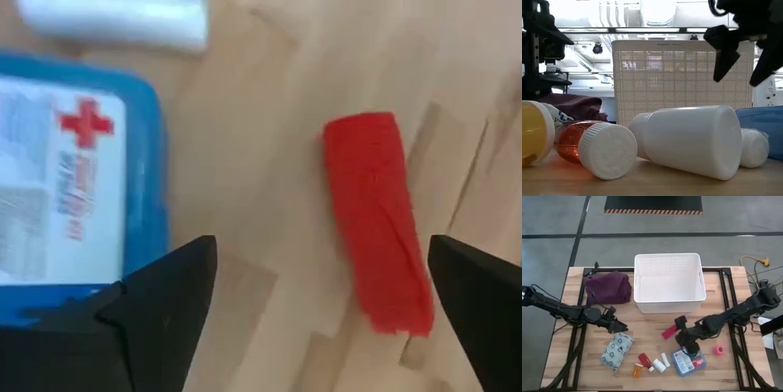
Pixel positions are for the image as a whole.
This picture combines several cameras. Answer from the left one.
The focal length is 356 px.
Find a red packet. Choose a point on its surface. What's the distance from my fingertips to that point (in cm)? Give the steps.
Where the fingertips would meet: at (334, 257), depth ≈ 10.9 cm
Red packet: at (376, 254), depth ≈ 18.3 cm
Ahead = object depth - fingertip depth = 18.3 - 10.9 = 7.4 cm
Right of the fingertips ≈ 2.9 cm
Down from the fingertips ≈ 1.1 cm
Distance = sqrt(ahead^2 + right^2 + down^2) = sqrt(7.4^2 + 2.9^2 + 1.1^2) = 8.0 cm
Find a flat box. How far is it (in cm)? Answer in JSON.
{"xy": [47, 186], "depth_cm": 12.3}
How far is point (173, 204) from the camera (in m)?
0.17
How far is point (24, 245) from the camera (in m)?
0.12
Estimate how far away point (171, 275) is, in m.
0.08
